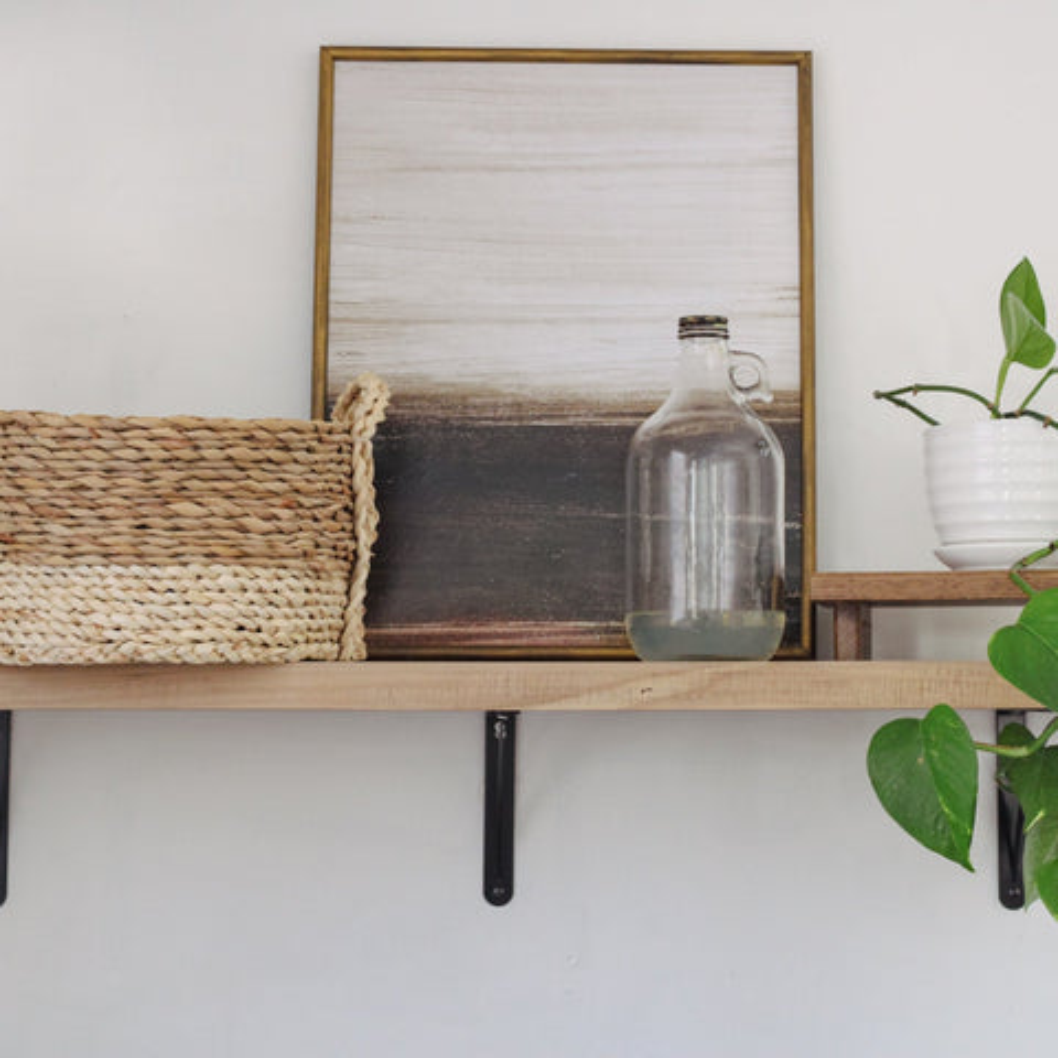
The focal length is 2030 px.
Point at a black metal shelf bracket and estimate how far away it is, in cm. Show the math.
Position in the image: (499, 807)
Endpoints: (499, 907), (501, 713)
Apparent span = sqrt((501 - 499)^2 + (907 - 713)^2) = 194 px
Real span ≈ 16.2 cm
Depth = focal length * real span / apparent span = 2030 * 16.2 / 194 = 169.5 cm
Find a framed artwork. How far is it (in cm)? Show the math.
Position in the image: (552, 314)
Endpoints: (472, 653), (609, 54)
Apparent span = sqrt((609 - 472)^2 + (653 - 54)^2) = 614 px
Real span ≈ 52.5 cm
Depth = focal length * real span / apparent span = 2030 * 52.5 / 614 = 173.6 cm
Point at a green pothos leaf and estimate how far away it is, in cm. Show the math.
Position in the image: (929, 781)
Endpoints: (909, 719), (955, 862)
Apparent span = sqrt((955 - 909)^2 + (862 - 719)^2) = 150 px
Real span ≈ 10.4 cm
Depth = focal length * real span / apparent span = 2030 * 10.4 / 150 = 140.7 cm
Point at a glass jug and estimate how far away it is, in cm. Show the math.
Position in the image: (706, 510)
Endpoints: (702, 655), (710, 316)
Apparent span = sqrt((710 - 702)^2 + (655 - 316)^2) = 339 px
Real span ≈ 27.0 cm
Depth = focal length * real span / apparent span = 2030 * 27.0 / 339 = 161.7 cm
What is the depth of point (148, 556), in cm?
148.9
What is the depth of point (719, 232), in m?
1.741
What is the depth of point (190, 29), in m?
1.779
